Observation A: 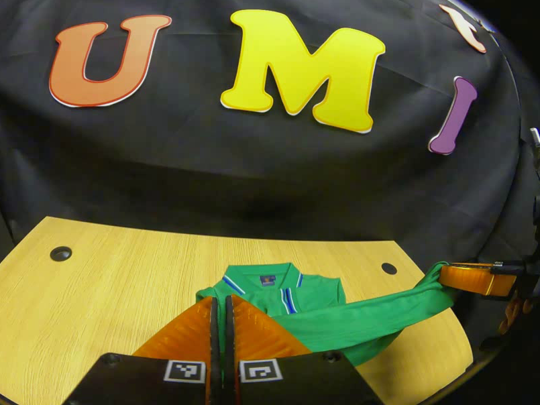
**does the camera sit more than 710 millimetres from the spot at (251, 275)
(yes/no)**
No.

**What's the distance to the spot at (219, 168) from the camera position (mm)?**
428 millimetres, roughly.

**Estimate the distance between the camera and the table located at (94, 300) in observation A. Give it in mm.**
About 222 millimetres.

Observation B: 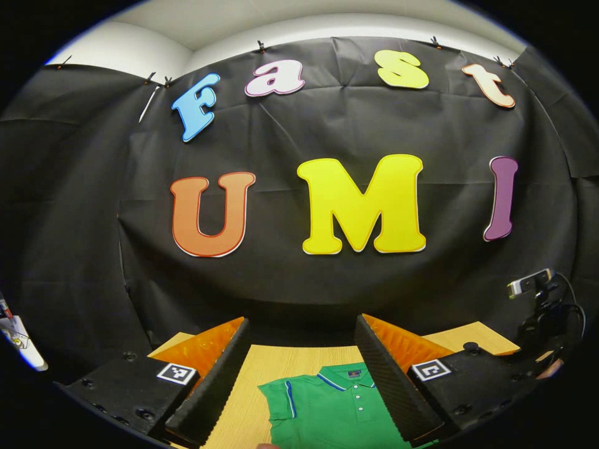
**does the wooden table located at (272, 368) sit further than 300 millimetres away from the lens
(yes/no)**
Yes.

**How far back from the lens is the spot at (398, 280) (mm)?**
Maybe 460 millimetres.

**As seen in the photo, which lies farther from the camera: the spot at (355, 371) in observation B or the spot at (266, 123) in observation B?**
Looks like the spot at (266, 123) in observation B.

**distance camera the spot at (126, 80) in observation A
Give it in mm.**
About 298 millimetres from the camera.

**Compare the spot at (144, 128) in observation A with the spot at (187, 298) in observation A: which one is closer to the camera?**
The spot at (187, 298) in observation A sits closer.

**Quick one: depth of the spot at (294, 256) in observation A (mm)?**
494 millimetres from the camera.

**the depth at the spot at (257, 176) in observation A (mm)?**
About 455 millimetres.

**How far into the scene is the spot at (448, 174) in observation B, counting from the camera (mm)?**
416 millimetres.

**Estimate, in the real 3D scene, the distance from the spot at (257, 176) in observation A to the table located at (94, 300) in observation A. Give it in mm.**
Looks like 418 millimetres.

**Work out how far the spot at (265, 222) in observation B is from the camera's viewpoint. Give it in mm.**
Close to 521 millimetres.

